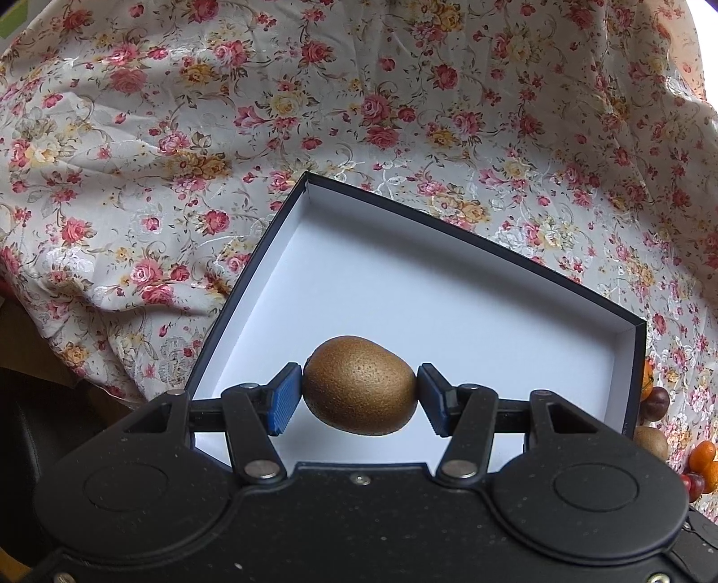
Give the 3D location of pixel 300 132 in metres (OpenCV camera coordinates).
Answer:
(-0.056, -0.144, 0.274)

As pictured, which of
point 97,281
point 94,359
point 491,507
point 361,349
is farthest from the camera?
point 94,359

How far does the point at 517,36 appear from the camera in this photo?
0.223 meters

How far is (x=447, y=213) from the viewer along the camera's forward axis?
0.936ft

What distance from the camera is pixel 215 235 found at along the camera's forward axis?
25.5cm

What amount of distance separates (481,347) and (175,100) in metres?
0.310

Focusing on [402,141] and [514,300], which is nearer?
[514,300]

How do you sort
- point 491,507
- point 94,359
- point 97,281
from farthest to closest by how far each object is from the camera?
point 94,359
point 97,281
point 491,507

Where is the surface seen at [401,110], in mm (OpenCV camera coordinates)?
(36, -170, 279)

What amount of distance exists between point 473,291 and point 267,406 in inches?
7.79

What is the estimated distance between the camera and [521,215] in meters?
0.293

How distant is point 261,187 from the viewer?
0.281 meters

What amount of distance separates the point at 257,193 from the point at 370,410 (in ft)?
0.735

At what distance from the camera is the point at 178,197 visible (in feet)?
0.824

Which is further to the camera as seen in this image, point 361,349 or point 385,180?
point 385,180

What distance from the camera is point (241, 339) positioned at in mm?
230

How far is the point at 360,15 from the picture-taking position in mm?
214

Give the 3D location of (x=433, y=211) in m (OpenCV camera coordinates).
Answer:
(0.062, -0.070, 0.284)

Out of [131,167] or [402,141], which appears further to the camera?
[402,141]

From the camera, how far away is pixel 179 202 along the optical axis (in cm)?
25.2

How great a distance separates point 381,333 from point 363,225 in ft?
0.285

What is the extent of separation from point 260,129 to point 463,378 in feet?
0.862

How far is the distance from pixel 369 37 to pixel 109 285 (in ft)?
0.989
